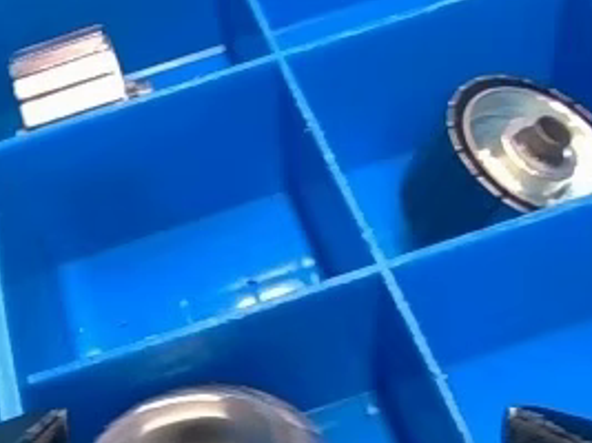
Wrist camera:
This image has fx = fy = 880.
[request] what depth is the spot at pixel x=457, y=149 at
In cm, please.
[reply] 15.3 centimetres.
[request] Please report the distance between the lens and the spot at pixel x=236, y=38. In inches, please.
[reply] 7.6 inches.
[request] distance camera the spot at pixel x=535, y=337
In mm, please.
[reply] 160 millimetres.
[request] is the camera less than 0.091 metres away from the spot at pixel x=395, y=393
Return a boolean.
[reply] False
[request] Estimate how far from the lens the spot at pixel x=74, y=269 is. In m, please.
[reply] 0.174 metres.
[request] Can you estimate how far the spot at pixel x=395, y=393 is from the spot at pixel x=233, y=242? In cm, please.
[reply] 5.1 centimetres.
